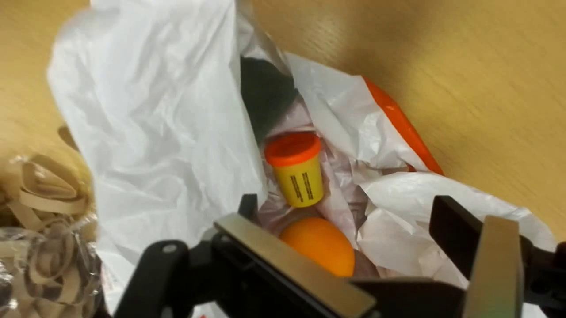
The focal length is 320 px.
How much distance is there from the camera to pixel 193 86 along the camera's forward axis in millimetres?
186

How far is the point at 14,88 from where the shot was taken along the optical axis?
28.1cm

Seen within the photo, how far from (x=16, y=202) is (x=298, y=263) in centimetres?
32.2

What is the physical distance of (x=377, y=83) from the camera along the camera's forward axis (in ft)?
0.973

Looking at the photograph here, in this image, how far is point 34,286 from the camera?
0.279 metres

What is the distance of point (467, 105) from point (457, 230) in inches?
8.37

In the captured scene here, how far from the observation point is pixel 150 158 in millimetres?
201

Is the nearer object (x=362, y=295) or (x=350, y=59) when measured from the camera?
(x=362, y=295)

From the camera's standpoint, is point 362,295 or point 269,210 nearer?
point 362,295

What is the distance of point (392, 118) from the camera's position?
0.783 ft

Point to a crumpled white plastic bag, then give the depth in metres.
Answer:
[168,110], 0.191 metres

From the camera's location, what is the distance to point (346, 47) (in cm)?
28.6

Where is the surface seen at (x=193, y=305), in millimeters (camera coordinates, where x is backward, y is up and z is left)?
(-111, -49, 31)

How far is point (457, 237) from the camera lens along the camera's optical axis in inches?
5.48

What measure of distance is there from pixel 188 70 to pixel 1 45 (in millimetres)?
208

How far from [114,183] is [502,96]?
1.108ft

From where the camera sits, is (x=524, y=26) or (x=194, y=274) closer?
(x=194, y=274)

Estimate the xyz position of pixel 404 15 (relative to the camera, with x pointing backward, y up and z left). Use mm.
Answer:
(-280, 126, -104)
